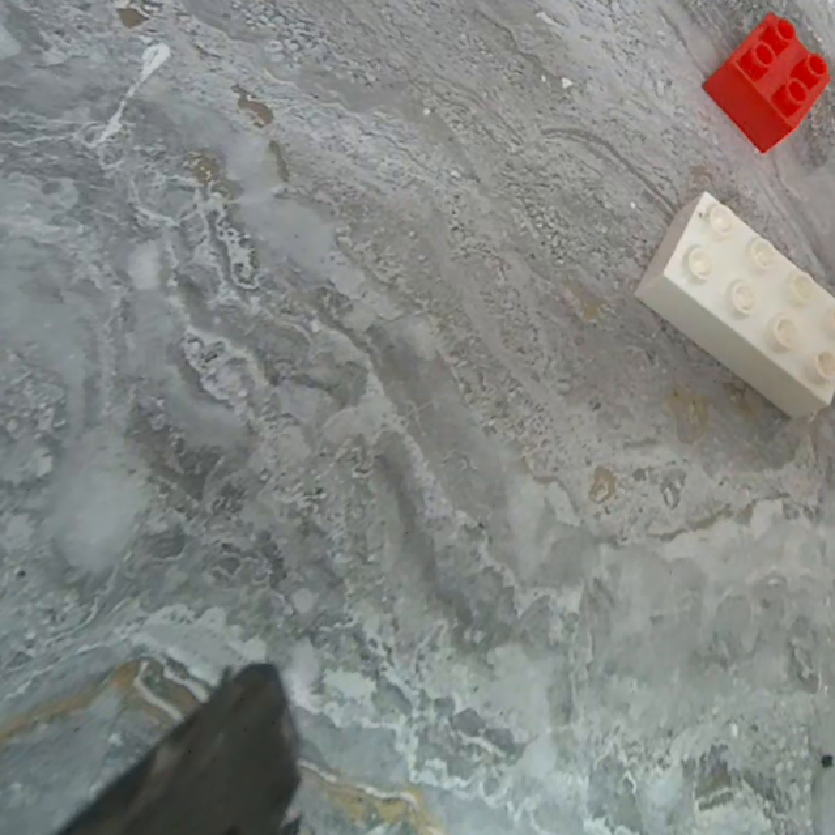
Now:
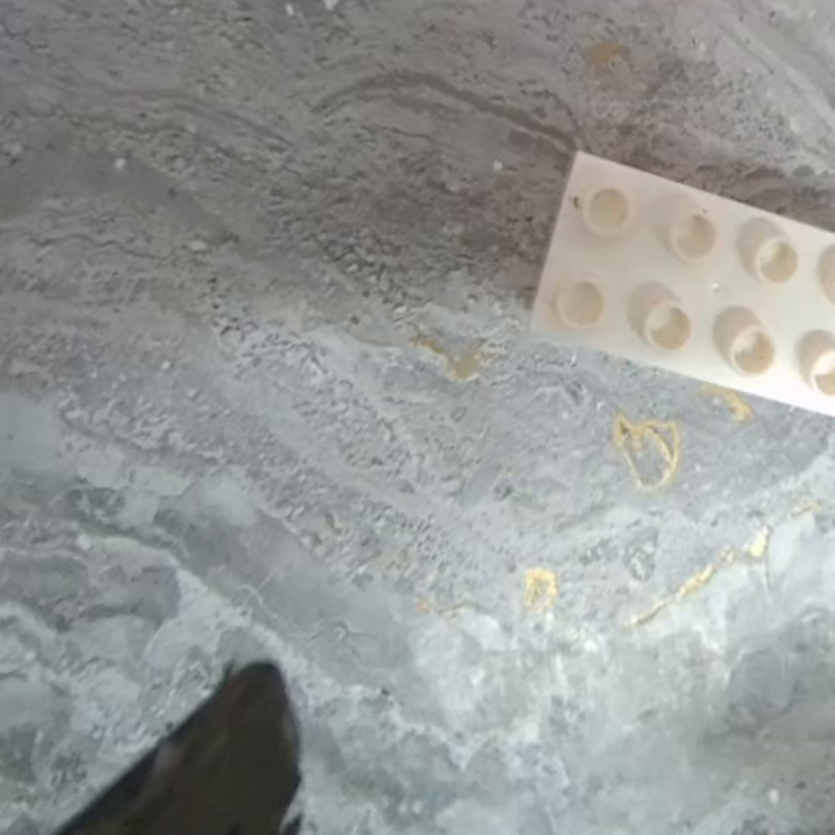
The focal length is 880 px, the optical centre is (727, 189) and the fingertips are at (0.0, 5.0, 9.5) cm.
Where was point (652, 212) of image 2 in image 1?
[744, 241]
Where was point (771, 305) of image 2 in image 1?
[799, 323]
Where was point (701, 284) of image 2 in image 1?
[764, 292]
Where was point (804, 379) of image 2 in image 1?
[810, 376]
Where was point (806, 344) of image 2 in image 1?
[814, 356]
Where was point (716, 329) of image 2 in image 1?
[768, 323]
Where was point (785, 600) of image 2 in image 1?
[759, 561]
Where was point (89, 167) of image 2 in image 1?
[408, 106]
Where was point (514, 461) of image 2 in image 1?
[605, 387]
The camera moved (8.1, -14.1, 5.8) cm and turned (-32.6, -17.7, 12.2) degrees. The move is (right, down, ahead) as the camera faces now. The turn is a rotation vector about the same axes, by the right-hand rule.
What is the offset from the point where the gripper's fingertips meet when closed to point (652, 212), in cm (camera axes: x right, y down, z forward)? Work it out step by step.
Match in image 1: (744, 241)
Lens distortion: small
Without the rotation = (744, 241) rotated by (32.6, 17.7, -12.2) degrees = (1008, -359)
Disparity in y = -359 - 212 = -571 px
Pixels from centre = -359 - 189 = -548 px
Depth = (focal length * move down - pixels from centre * move ahead) / disparity = (880 * (-14.1) - (-548) * 5.8) / (-571) = (-12408 - (-3178.4)) / (-571) = -9229.6 / (-571) = 16.2 cm
Right of the camera = (x - centre x) * depth / focal length = (652 - 727) * 16.2 / 880 = -1.4 cm
Down from the camera = (y - centre y) * depth / focal length = (212 - 189) * 16.2 / 880 = 0.4 cm
Offset = (right, down, depth) - fingertips = (-1.4, 0.4, 16.2) - (0.0, 5.0, 9.5) = (-1.4, -4.6, 6.7) cm
Between the fingers? no
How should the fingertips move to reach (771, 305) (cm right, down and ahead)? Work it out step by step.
Match in image 1: (799, 323)
Lens distortion: small
Without the rotation = (799, 323) rotated by (32.6, 17.7, -12.2) degrees = (1088, -271)
Disparity in y = -271 - 305 = -576 px
Pixels from centre = -271 - 189 = -460 px
Depth = (focal length * move down - pixels from centre * move ahead) / disparity = (880 * (-14.1) - (-460) * 5.8) / (-576) = (-12408 - (-2668)) / (-576) = -9740 / (-576) = 16.9 cm
Right of the camera = (x - centre x) * depth / focal length = (771 - 727) * 16.9 / 880 = 0.8 cm
Down from the camera = (y - centre y) * depth / focal length = (305 - 189) * 16.9 / 880 = 2.2 cm
Offset = (right, down, depth) - fingertips = (0.8, 2.2, 16.9) - (0.0, 5.0, 9.5) = (0.8, -2.8, 7.4) cm
Between the fingers? no
